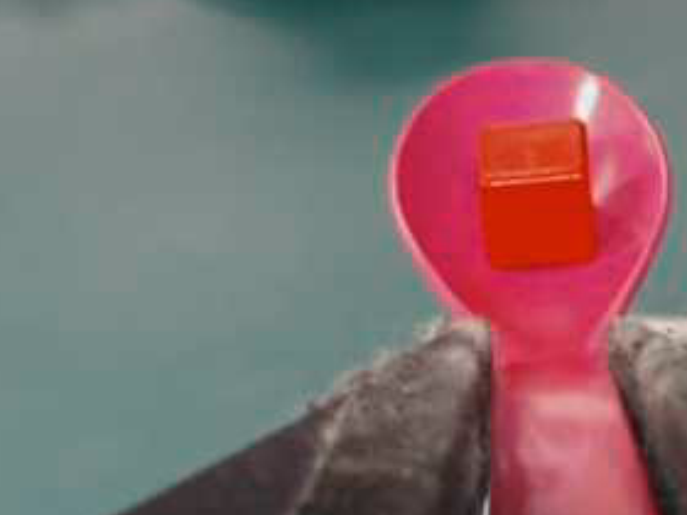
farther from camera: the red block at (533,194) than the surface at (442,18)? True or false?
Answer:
False.
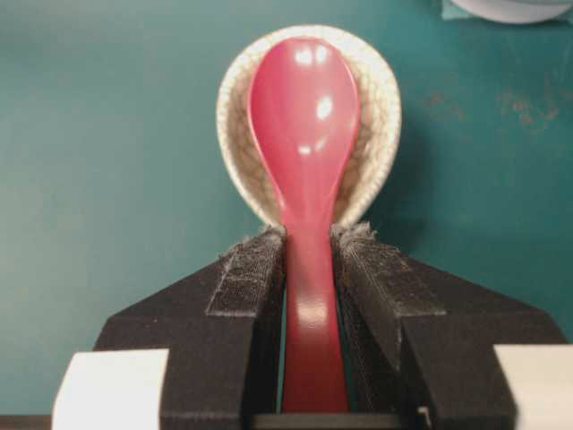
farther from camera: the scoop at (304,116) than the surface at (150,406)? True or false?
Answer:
True.
